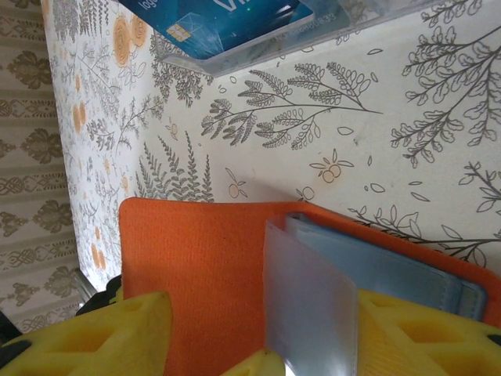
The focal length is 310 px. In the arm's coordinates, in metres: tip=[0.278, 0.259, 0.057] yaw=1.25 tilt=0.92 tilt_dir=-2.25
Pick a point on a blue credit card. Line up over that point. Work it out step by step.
Blue credit card: pixel (206, 27)
Spot straight below the gripper: (318, 276)
Error right in the picture: about -0.051 m
Error up in the picture: about 0.096 m
Picture right, in the arm's axes = (cos(yaw), sin(yaw)) = (cos(1.25), sin(1.25)) = (0.315, 0.949)
Picture up, in the arm's axes = (-sin(yaw), cos(yaw)) = (-0.949, 0.315)
Move = error right * picture right + error up * picture up = -0.051 * (0.315, 0.949) + 0.096 * (-0.949, 0.315) = (-0.107, -0.018) m
Goal = tip + move = (0.278, 0.259) + (-0.107, -0.018) = (0.171, 0.241) m
Distance to move = sqrt((-0.107)^2 + (-0.018)^2) = 0.109 m
Lined up before the move (within 0.02 m)? 0.109 >= 0.02, so no
